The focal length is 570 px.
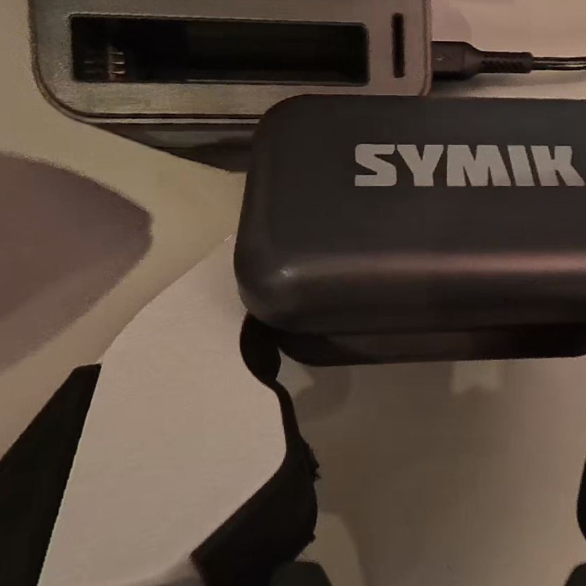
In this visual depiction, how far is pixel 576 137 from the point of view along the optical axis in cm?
9.1

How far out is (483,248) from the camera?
0.264 feet

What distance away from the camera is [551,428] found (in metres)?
0.17

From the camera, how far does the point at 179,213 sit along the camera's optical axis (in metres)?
0.17

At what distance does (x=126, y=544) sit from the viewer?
0.07 meters

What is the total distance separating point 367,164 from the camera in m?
0.09

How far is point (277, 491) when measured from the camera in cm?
7.3

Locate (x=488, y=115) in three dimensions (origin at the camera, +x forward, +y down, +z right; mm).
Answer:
(96, -32, 35)

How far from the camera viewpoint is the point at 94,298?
17.9cm

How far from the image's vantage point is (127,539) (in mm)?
72
